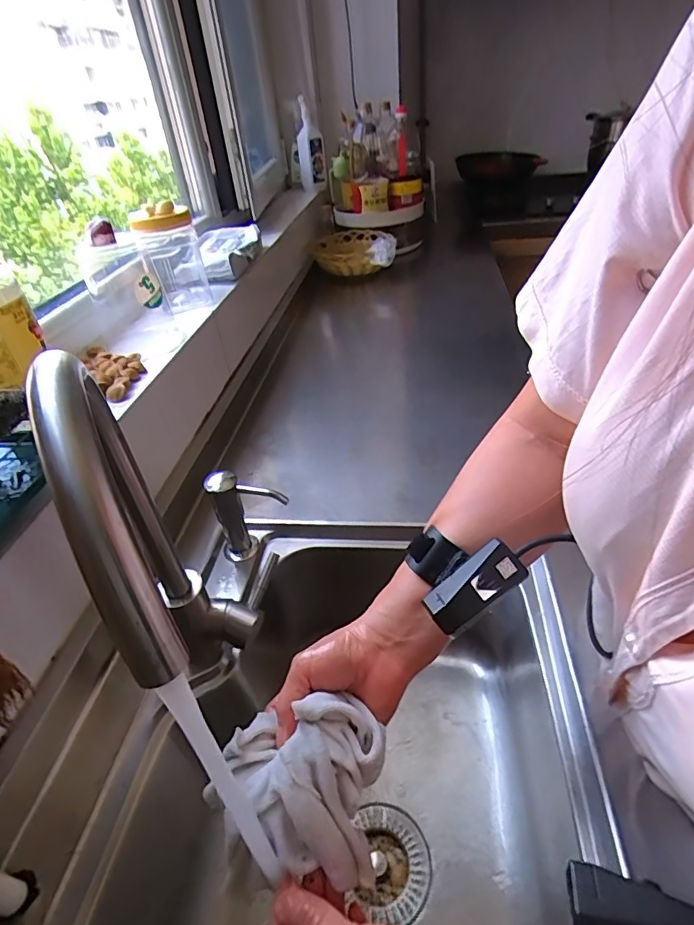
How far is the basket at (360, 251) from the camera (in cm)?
135.7
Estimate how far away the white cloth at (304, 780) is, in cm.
32.5
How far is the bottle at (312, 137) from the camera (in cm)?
148.7
